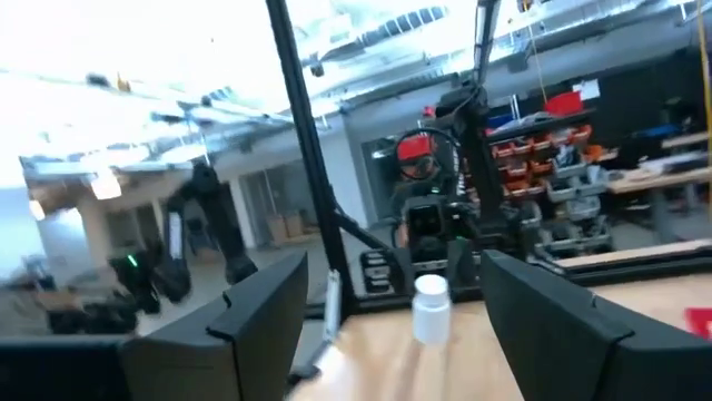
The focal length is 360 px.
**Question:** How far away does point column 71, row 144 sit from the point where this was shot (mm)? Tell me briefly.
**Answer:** Point column 71, row 144 lies at roughly 4418 millimetres from the camera.

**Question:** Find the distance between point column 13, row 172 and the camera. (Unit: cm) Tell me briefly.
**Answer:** From the lens, point column 13, row 172 is about 378.0 centimetres away.

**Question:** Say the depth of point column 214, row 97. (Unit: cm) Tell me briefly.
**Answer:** The distance from the camera to point column 214, row 97 is 477.6 centimetres.

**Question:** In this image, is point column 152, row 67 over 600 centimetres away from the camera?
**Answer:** No.

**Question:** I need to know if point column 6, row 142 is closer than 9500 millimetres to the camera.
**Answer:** Yes.

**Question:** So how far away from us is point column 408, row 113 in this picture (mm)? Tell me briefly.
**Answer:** From the lens, point column 408, row 113 is about 5170 millimetres away.

